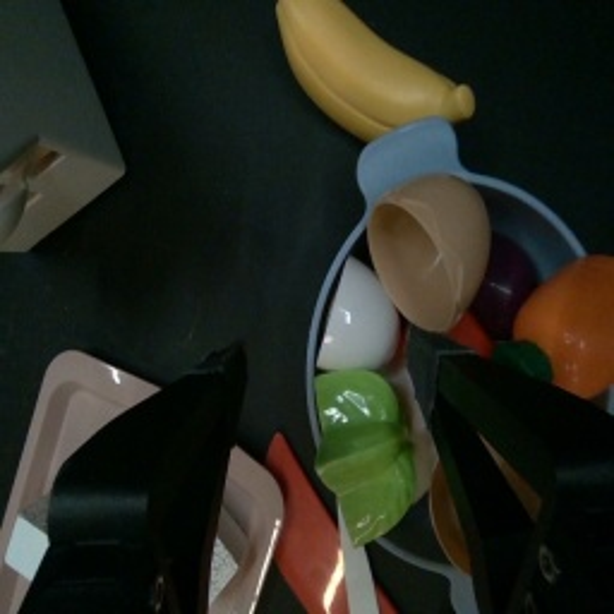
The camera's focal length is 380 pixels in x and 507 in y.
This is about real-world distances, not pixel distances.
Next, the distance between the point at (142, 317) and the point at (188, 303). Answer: I get 0.028 m.
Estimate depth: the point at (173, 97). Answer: Its depth is about 0.208 m.
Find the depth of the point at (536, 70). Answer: About 0.181 m from the camera.
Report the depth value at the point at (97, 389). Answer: Its depth is about 0.212 m.
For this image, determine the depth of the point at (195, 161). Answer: Close to 0.206 m.
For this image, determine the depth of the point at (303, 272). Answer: That's 0.201 m.
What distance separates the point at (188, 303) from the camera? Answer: About 0.209 m.
